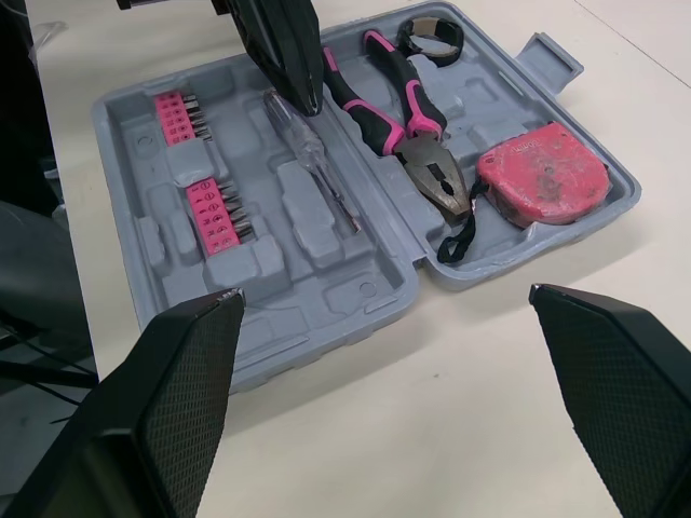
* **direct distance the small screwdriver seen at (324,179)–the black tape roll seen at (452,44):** 14.5 cm.
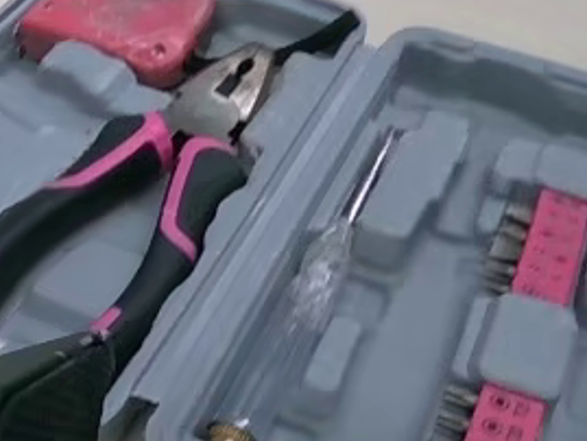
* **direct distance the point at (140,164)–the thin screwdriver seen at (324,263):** 6.6 cm.
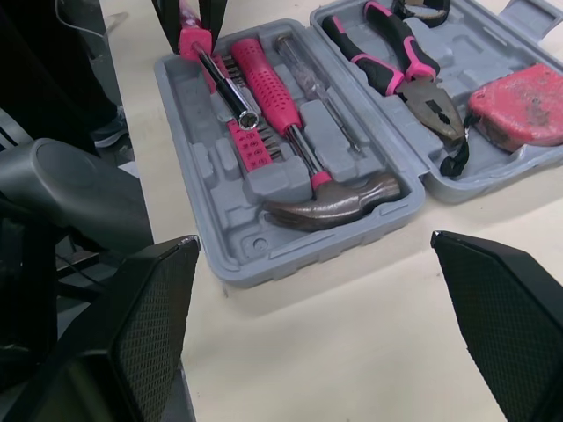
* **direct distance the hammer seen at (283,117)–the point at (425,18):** 15.1 cm.
